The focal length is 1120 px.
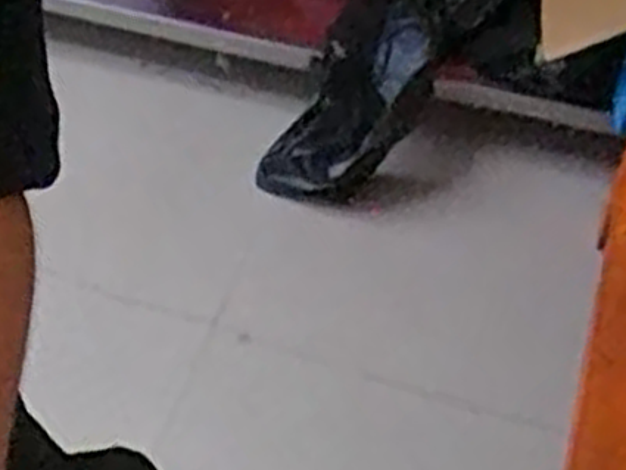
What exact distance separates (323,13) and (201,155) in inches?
9.60

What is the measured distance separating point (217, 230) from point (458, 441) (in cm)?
38.5

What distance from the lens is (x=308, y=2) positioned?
1.454m

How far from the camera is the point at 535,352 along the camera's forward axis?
4.427 feet

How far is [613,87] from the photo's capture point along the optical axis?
1327mm

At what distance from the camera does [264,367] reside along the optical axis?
1.368 metres

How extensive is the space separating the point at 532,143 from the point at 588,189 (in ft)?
0.280

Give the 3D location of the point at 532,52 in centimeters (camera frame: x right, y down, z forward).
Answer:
(26.4, -22.1, 136.3)

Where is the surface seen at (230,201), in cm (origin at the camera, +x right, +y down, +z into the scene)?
(-10.5, -4.3, 142.1)

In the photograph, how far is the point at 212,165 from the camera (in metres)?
1.426

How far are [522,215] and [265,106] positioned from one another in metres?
0.349

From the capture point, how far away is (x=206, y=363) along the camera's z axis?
1.368 m

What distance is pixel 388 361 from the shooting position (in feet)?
4.498

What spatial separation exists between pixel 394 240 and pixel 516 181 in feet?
0.537

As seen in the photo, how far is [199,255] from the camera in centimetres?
140.2

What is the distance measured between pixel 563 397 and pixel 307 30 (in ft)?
1.805

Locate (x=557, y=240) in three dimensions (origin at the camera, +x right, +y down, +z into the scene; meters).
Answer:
(0.289, 0.006, 1.359)

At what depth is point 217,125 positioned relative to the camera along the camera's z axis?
1.437 metres
